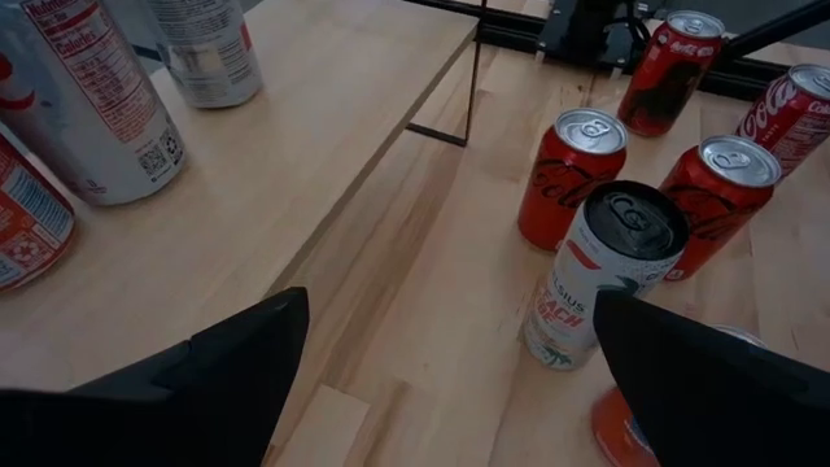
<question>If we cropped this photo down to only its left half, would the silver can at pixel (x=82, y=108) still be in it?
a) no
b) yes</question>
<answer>b</answer>
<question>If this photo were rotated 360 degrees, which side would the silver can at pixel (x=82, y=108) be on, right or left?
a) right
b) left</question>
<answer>b</answer>
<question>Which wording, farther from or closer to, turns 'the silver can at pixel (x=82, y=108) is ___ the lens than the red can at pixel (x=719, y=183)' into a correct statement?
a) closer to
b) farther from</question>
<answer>a</answer>
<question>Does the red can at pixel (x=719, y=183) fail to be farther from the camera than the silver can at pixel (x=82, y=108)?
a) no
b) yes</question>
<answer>a</answer>
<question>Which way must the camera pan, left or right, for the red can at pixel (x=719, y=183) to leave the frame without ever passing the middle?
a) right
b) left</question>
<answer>b</answer>
